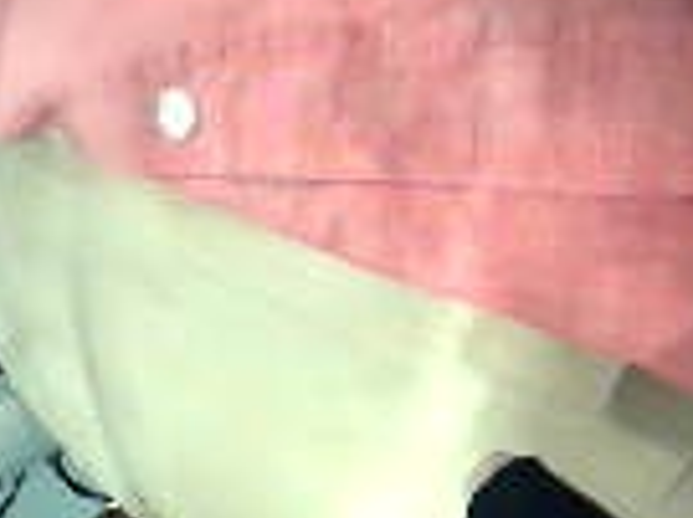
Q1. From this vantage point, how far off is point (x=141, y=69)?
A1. 10.8 cm

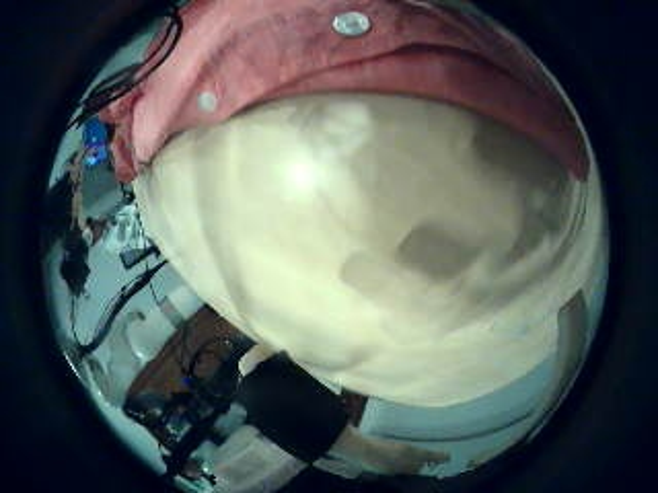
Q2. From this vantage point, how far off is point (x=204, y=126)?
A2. 7.4 cm

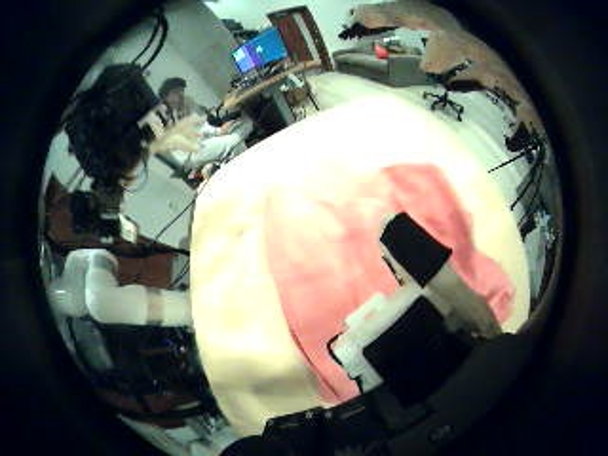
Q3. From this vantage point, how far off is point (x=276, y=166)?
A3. 33.6 cm

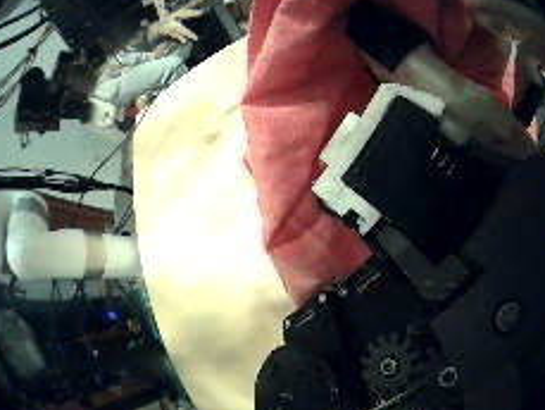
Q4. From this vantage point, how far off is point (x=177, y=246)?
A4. 29.2 cm

